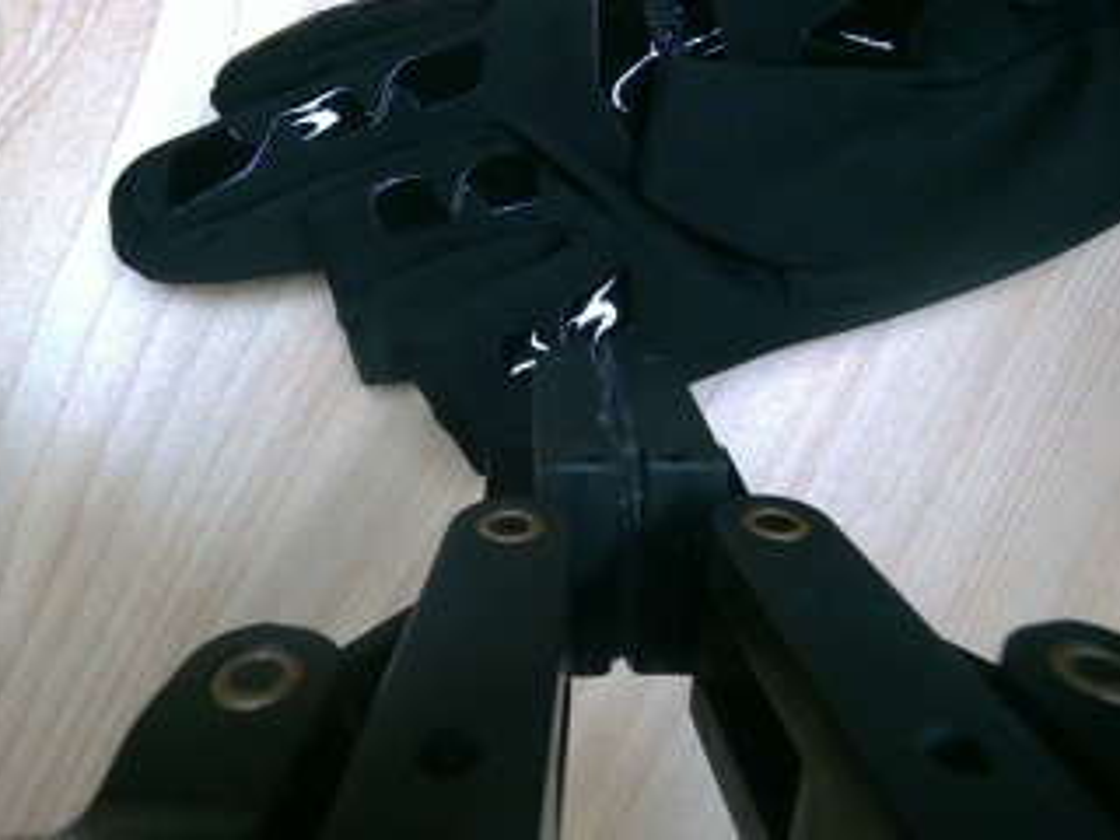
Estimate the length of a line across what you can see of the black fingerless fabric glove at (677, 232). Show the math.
Actual span ≈ 20.5 cm
Opposite edges: (117, 232), (1097, 232)
Span in pixels = 1097 - 117 = 980 px
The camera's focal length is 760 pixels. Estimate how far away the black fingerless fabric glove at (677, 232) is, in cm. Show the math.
Depth = focal length * actual span / span in pixels = 760 * 20.5 / 980 = 15.9 cm
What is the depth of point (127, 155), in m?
0.15
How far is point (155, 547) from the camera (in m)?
0.15
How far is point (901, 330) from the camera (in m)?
0.17
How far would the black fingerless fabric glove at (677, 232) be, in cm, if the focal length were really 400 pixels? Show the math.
Depth = focal length * actual span / span in pixels = 400 * 20.5 / 980 = 8.4 cm
